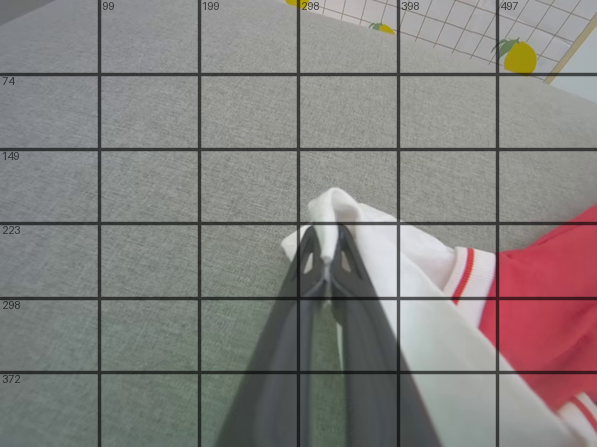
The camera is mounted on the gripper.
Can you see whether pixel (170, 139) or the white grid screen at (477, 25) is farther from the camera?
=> The white grid screen at (477, 25).
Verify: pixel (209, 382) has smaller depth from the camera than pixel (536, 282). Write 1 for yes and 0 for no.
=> 1
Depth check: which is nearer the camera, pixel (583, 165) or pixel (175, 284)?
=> Pixel (175, 284).
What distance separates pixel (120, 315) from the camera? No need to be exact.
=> 5 inches.
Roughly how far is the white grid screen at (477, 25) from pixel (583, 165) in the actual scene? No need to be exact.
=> 26 inches.
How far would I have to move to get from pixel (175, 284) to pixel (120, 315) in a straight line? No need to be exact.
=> 1 inch.
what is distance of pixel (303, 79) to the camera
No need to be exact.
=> 9 inches.
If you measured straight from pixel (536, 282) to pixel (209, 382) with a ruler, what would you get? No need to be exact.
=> 6 inches.
